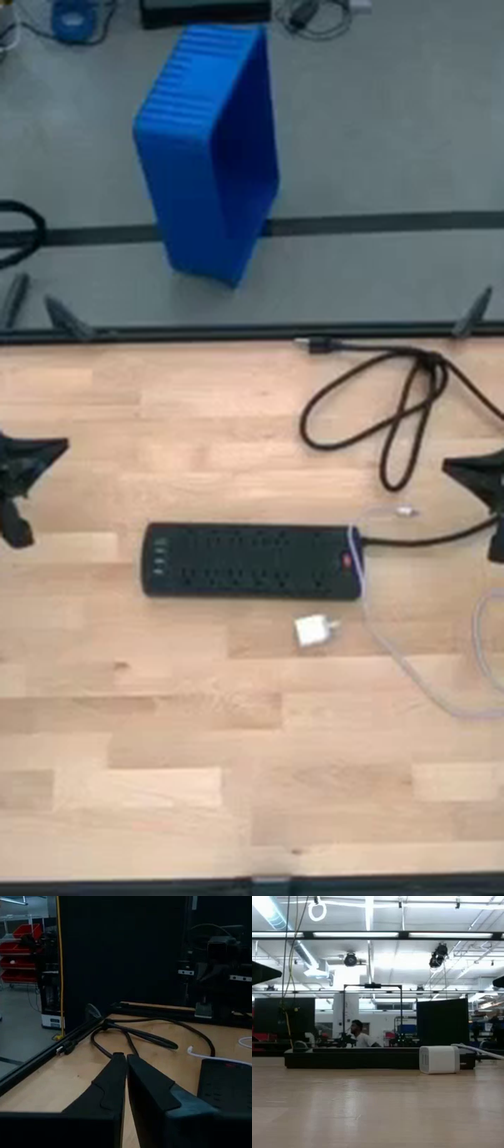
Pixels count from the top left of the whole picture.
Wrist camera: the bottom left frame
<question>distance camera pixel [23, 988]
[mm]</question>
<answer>That's 4627 millimetres.</answer>
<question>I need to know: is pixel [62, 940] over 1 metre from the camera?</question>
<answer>yes</answer>
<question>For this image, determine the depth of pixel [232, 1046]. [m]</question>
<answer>0.574 metres, roughly.</answer>
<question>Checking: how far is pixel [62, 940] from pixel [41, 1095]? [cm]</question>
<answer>127.1 centimetres</answer>
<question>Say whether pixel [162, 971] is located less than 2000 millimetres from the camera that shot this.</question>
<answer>yes</answer>
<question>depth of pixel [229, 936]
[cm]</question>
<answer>Its depth is about 57.9 centimetres.</answer>
